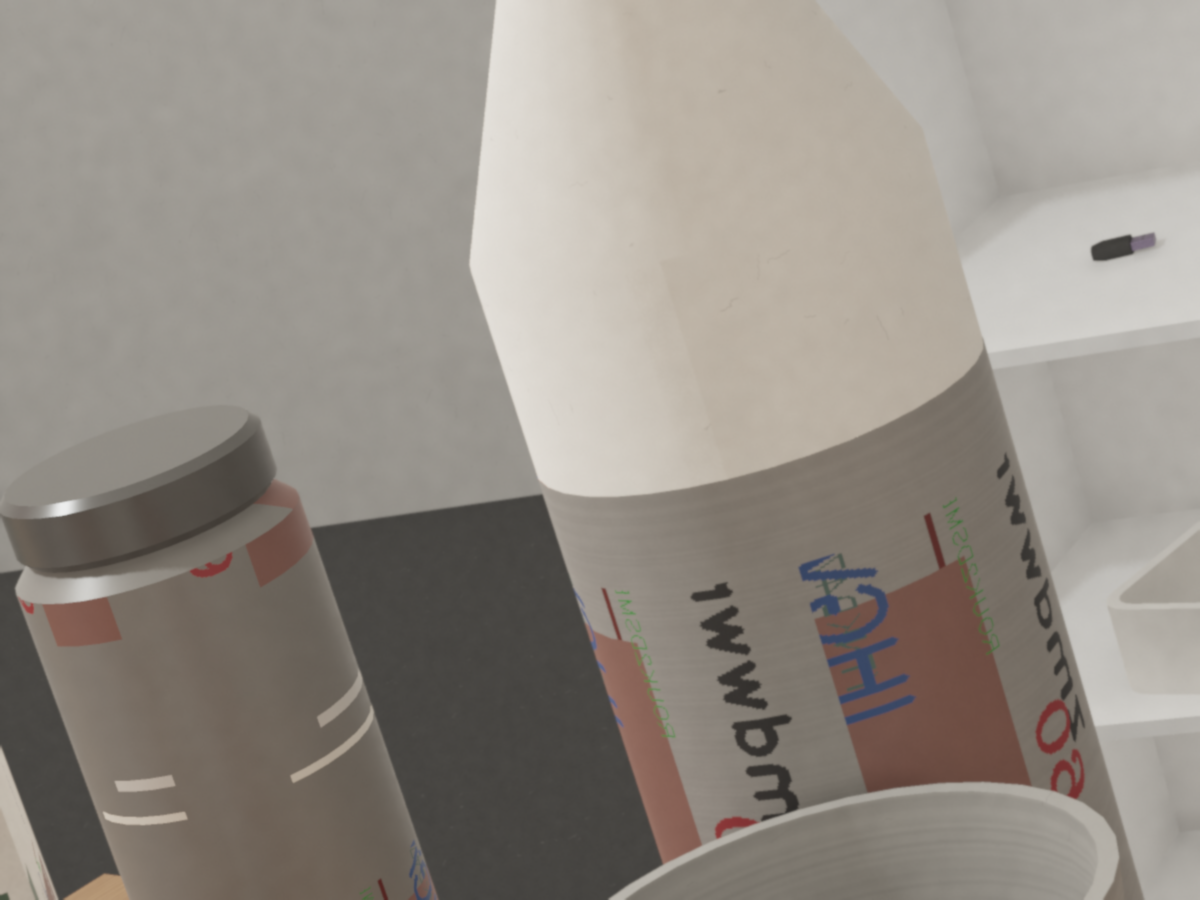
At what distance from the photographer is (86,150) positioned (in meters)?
3.46

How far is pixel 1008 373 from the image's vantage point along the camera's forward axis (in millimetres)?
2094

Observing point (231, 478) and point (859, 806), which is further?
point (231, 478)

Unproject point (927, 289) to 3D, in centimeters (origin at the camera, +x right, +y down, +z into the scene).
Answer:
(5.1, -2.5, 57.0)

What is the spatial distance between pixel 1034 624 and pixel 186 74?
9.355 ft

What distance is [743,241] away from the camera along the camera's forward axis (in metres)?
0.55

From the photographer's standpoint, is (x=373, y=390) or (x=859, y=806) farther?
(x=373, y=390)

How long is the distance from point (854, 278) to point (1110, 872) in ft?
0.33

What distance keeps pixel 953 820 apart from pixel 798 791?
0.03 metres

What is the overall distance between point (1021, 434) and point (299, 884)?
137.3cm

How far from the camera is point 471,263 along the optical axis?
1.926ft

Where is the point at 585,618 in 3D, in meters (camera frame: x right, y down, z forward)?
(-0.002, 0.028, 0.599)

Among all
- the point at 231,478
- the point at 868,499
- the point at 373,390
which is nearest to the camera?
the point at 868,499

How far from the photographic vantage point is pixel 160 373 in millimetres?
3523

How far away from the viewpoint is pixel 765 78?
0.56 metres

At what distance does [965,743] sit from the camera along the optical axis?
578 millimetres

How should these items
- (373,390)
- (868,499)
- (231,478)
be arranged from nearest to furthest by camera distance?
(868,499)
(231,478)
(373,390)

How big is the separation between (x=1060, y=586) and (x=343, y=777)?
4.437 feet

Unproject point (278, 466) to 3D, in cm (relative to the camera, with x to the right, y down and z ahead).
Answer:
(-30.8, 1.6, 350.3)

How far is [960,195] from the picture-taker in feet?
6.79

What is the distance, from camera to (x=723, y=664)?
57.3cm

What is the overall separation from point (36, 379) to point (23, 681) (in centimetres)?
39.5
